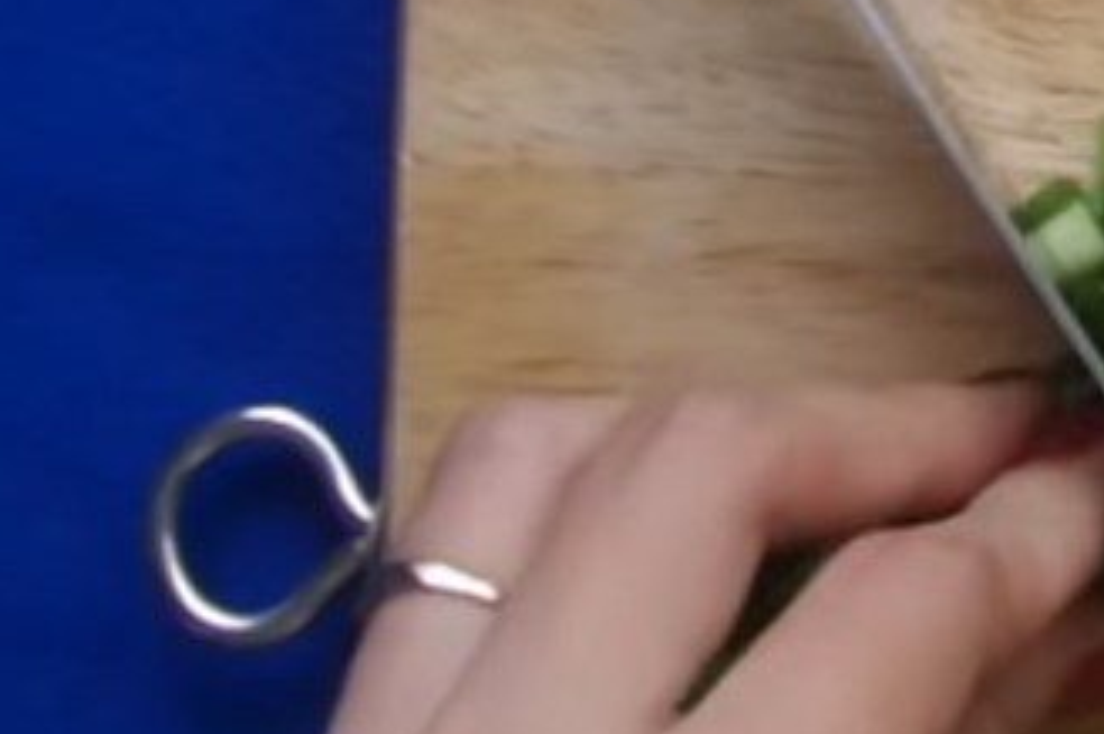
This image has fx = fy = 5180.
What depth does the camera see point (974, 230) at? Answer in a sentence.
The camera is 60.1 cm from point (974, 230).
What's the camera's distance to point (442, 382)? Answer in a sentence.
It's 59.7 cm away.
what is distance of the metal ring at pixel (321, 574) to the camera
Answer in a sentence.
I'd say 61.3 cm.
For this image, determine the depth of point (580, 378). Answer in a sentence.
It's 59.7 cm away.
